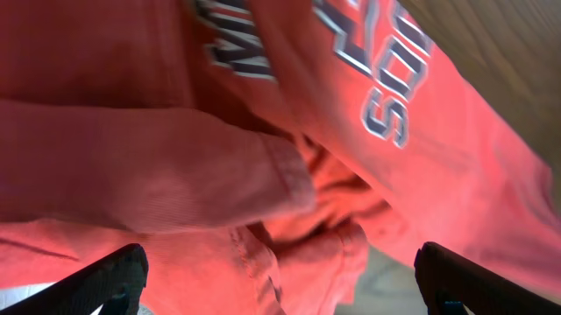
In the gripper's frame, the red cloth at pixel (137, 132) sits relative to its pointing line, up or down, at 4 centimeters up.
To be level with the red cloth at pixel (137, 132), the gripper must still advance 2 centimeters.
The left-right offset of the red cloth at pixel (137, 132) with respect to the end effector is 5 centimeters left.
